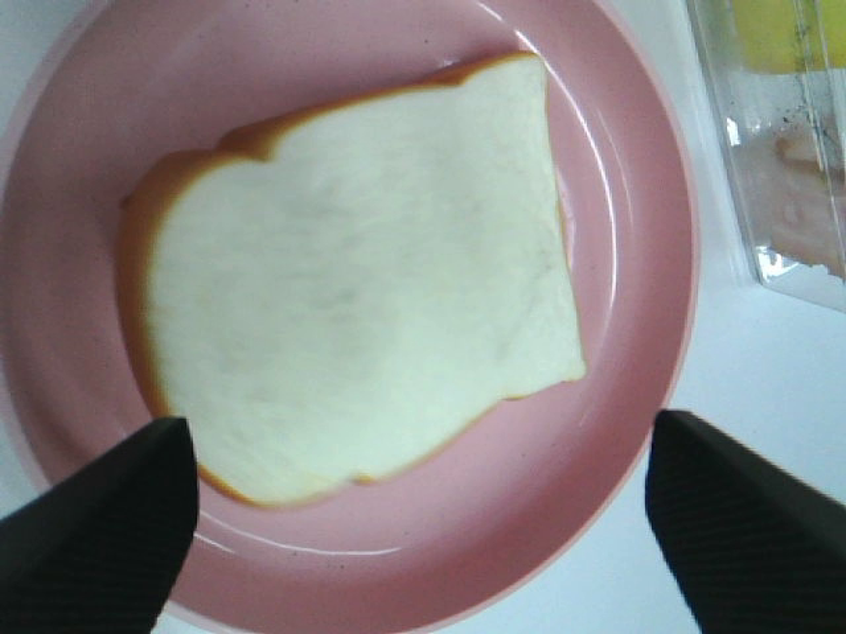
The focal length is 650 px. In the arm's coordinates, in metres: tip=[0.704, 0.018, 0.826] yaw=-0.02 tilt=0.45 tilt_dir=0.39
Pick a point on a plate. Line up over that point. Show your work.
Plate: pixel (406, 554)
Going straight down, the gripper lands at: (323, 364)
Offset right in the image ≈ 0.035 m
Offset up in the image ≈ -0.076 m
Image right, in the arm's axes = (cos(yaw), sin(yaw)) = (cos(-0.02), sin(-0.02)) = (1.000, -0.020)
Image up, in the arm's axes = (-sin(yaw), cos(yaw)) = (0.020, 1.000)
Move = offset right × image right + offset up × image up = 0.035 × (1.000, -0.020) + (-0.076) × (0.020, 1.000) = (0.033, -0.077) m
Goal = tip + move = (0.704, 0.018) + (0.033, -0.077) = (0.737, -0.059) m
Distance to move = √(0.033² + (-0.077)²) = 0.084 m
Lined up before moving (within 0.02 m)? 0.084 ≥ 0.02, so no
